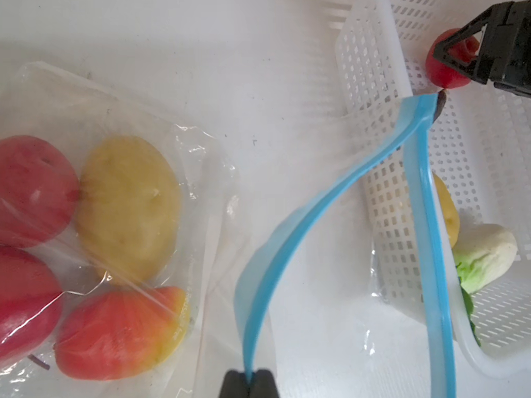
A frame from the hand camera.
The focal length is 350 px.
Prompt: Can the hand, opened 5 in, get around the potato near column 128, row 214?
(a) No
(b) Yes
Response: b

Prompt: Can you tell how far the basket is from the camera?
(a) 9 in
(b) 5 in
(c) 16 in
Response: c

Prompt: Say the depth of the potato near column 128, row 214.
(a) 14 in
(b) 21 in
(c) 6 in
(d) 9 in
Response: d

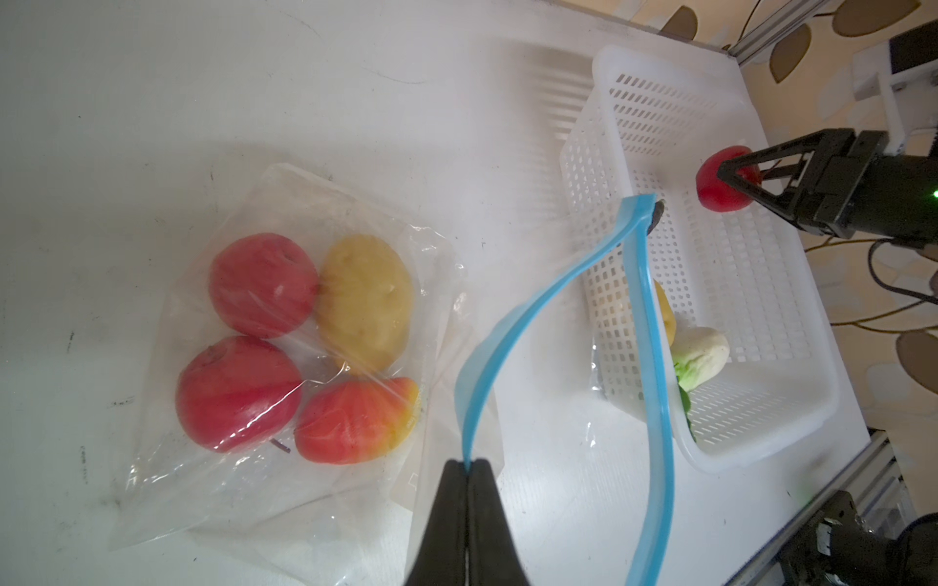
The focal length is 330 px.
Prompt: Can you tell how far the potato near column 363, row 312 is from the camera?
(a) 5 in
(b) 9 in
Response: b

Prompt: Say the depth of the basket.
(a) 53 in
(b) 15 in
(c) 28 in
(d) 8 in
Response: b

